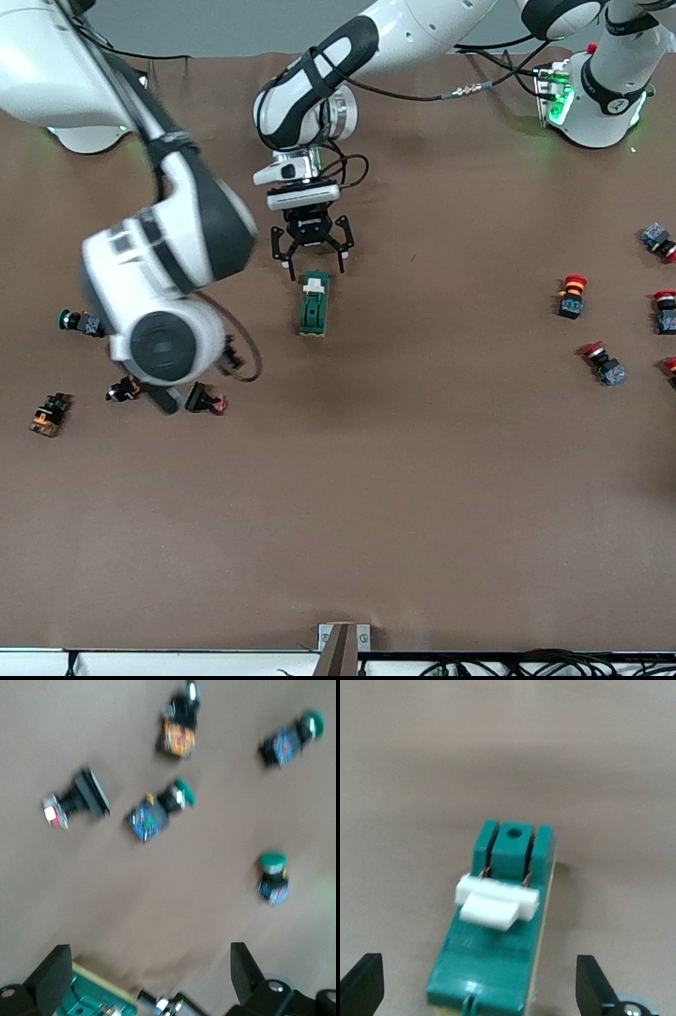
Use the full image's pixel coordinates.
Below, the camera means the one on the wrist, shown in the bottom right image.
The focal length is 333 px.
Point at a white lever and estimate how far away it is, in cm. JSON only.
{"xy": [495, 901], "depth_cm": 15.6}
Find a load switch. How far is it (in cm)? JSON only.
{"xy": [493, 939], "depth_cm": 15.8}
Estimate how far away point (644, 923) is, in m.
0.194
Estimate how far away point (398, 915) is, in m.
0.209
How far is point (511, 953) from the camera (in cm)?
15.2
